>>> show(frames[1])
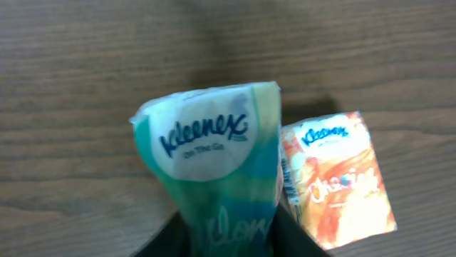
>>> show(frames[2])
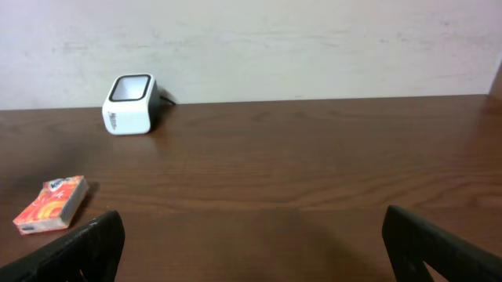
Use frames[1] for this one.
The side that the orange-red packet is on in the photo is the right.
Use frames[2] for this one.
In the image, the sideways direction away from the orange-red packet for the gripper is right.
